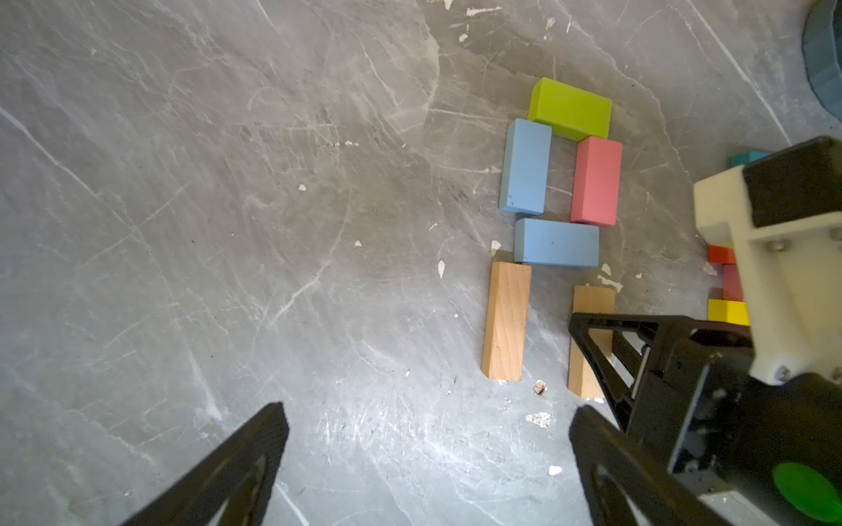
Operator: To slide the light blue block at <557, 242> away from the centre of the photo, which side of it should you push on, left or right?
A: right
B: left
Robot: B
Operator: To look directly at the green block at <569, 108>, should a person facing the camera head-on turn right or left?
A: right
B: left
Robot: B
